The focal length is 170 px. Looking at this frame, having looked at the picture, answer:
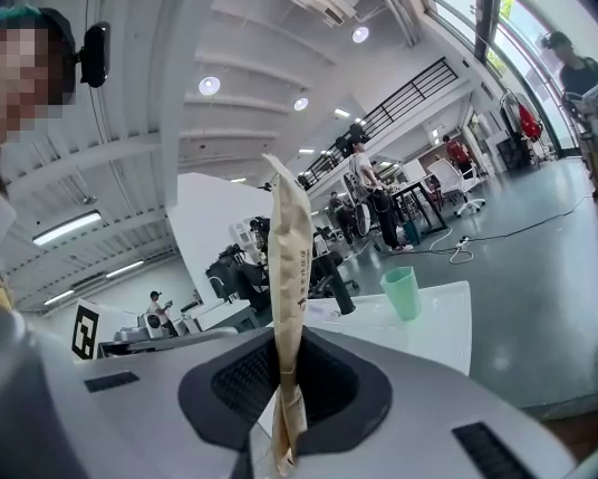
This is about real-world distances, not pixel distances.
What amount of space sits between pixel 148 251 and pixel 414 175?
575.2cm

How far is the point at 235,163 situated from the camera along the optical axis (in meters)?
6.939

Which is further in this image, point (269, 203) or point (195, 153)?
point (195, 153)

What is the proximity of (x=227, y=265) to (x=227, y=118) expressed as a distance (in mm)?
5395

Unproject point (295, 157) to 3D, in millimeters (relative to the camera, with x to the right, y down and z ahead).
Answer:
(-171, -4009, 7856)

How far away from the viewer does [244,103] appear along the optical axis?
4496 mm

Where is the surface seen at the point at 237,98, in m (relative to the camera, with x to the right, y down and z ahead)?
(-1.930, -4.520, 4.313)

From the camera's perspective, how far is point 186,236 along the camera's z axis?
268.2cm

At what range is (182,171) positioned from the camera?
5.563 metres

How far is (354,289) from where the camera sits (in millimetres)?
1753

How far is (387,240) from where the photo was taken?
2.199 metres

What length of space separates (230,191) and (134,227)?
227.3cm

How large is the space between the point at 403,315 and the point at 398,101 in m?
6.454

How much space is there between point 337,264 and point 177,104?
209.4 centimetres

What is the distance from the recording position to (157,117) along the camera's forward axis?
123.0 centimetres

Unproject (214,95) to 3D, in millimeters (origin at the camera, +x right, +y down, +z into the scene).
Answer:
(-2463, -4332, 3828)

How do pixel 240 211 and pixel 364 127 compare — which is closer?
pixel 240 211

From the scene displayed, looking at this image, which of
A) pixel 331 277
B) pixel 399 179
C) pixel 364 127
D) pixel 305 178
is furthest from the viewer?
pixel 305 178

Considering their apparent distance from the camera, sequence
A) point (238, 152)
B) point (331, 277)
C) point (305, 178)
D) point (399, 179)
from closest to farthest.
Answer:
point (331, 277) → point (399, 179) → point (238, 152) → point (305, 178)

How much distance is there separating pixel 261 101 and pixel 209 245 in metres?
5.324

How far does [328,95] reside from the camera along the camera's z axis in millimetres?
5062

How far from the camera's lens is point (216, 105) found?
4.181 meters

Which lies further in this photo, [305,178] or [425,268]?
[305,178]
